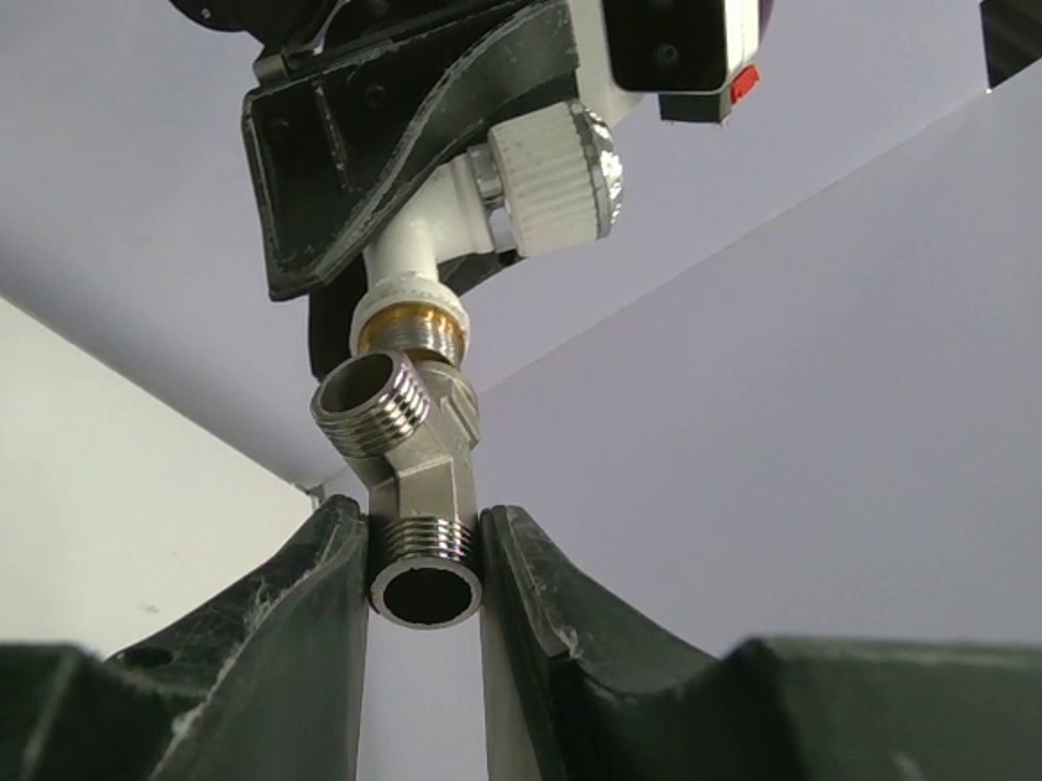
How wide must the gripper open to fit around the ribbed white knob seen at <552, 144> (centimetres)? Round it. 3cm.
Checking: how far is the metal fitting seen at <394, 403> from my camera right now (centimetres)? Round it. 14cm.
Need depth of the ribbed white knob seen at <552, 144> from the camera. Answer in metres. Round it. 0.20m.
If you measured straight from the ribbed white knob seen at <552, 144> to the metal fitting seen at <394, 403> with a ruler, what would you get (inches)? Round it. 4in.
